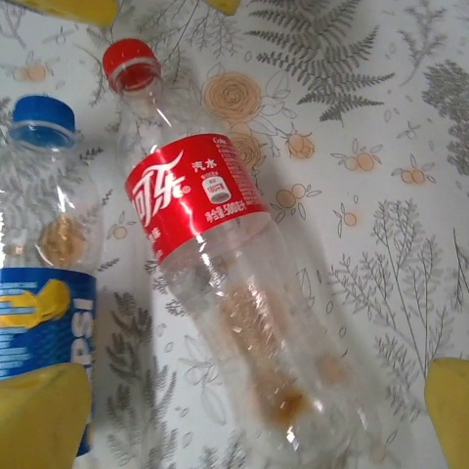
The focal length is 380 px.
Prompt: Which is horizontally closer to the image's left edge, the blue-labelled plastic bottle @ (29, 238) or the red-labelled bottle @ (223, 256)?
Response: the blue-labelled plastic bottle

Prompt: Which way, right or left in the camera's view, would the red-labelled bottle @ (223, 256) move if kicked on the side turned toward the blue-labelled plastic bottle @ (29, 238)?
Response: right

